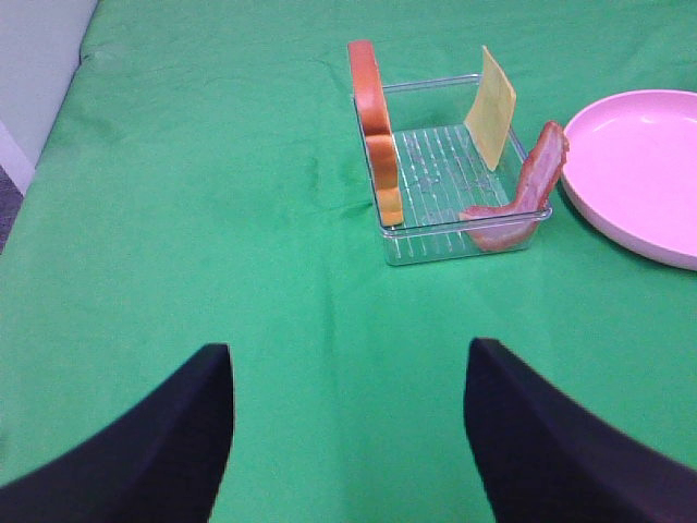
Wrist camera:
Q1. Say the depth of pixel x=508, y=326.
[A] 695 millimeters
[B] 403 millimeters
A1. [B] 403 millimeters

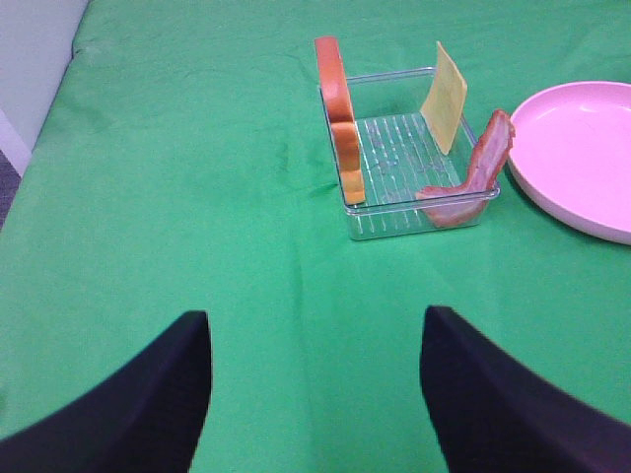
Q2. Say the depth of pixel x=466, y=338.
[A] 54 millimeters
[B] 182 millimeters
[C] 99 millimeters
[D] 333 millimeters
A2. [C] 99 millimeters

